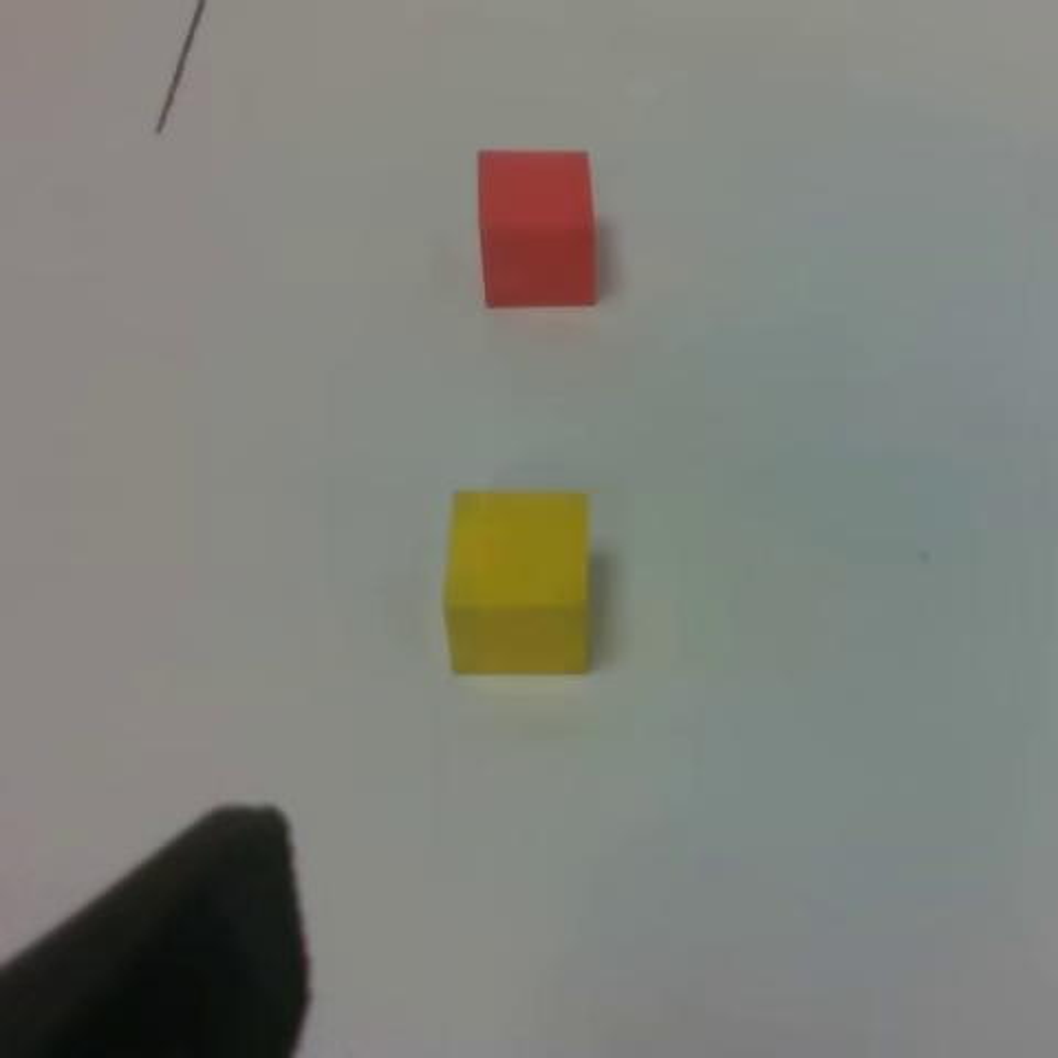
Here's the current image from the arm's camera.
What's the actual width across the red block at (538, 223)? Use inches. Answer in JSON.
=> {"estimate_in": 1.6}
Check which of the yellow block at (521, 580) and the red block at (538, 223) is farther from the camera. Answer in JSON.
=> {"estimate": "red block"}
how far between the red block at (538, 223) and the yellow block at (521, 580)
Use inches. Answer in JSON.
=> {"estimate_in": 6.1}
